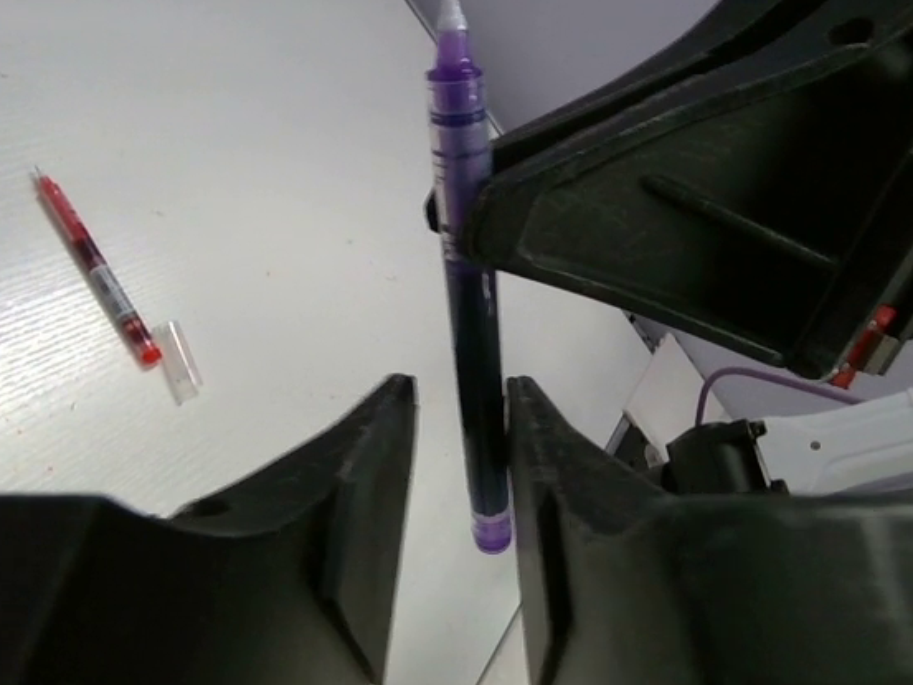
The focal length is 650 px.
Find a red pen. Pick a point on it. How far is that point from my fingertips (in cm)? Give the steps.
Where the fingertips would meet: pixel (456, 386), depth ≈ 14.9 cm
Red pen: pixel (108, 289), depth ≈ 34.0 cm
Ahead = object depth − fingertip depth = 34.0 − 14.9 = 19.1 cm
Right of the fingertips ≈ -19.3 cm
Down from the fingertips ≈ -3.0 cm
Straight-line distance = √(ahead² + right² + down²) = √(19.1² + (-19.3)² + (-3.0)²) = 27.3 cm
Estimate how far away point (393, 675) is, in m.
0.362
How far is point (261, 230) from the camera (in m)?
0.438
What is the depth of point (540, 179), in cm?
10.5
